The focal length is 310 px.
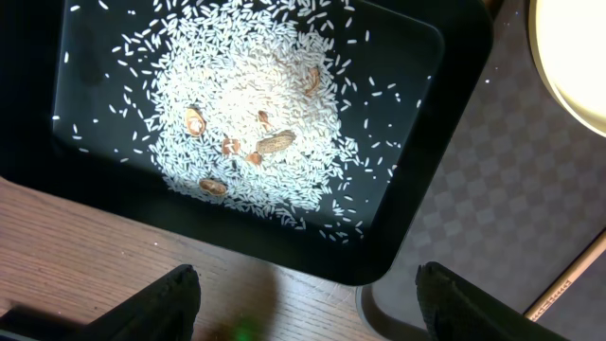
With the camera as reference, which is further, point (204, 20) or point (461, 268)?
point (461, 268)

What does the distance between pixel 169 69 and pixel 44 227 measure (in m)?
0.172

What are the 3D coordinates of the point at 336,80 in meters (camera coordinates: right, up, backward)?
(0.021, 0.061, -0.207)

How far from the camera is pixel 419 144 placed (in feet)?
0.685

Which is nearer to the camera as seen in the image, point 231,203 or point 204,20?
point 204,20

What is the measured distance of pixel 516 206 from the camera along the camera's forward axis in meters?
0.228

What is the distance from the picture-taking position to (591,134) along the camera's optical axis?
0.698 feet

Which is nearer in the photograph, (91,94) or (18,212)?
(91,94)

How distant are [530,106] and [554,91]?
1.6 centimetres

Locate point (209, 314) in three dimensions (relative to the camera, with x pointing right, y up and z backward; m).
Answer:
(-0.083, -0.125, -0.266)

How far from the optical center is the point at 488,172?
222mm

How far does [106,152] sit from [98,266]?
0.338 ft

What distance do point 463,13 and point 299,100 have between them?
0.358 ft

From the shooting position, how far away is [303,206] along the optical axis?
0.764 ft

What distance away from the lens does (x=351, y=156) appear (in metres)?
0.222

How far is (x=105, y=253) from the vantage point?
253 millimetres

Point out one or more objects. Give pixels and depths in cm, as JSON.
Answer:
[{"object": "black tray", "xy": [412, 180], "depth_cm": 20.8}]

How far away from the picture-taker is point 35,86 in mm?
206
